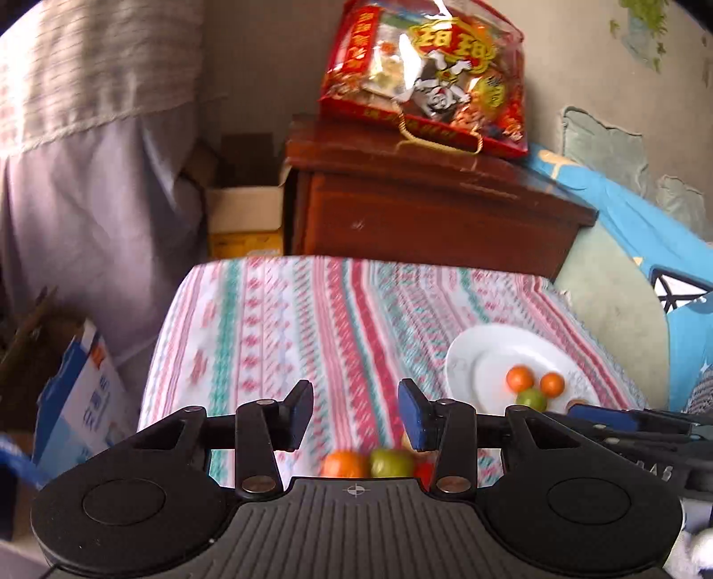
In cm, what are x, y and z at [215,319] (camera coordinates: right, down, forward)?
(-15.0, 1.2, 32.7)

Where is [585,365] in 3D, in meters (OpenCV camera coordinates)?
(0.312, 0.079, 0.373)

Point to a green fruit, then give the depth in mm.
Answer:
(391, 462), 222 mm

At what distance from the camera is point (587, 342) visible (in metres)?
0.410

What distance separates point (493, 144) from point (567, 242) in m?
0.229

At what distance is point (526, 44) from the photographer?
0.573 m

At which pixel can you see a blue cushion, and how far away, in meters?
(624, 214), 0.381 meters

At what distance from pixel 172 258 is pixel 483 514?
21.15 inches

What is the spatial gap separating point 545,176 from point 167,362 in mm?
699

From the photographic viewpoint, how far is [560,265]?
51.6 centimetres

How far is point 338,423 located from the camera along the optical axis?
264 mm

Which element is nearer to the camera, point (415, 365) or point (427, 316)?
point (415, 365)

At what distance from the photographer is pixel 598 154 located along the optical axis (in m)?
0.584

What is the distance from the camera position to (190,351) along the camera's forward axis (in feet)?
0.942

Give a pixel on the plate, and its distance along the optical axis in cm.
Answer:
[464, 356], 33.7 cm

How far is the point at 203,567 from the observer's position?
0.118 feet

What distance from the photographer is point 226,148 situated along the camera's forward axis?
671mm

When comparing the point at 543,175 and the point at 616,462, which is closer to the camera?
the point at 616,462

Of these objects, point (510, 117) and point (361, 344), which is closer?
point (361, 344)

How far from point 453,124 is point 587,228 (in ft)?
0.988
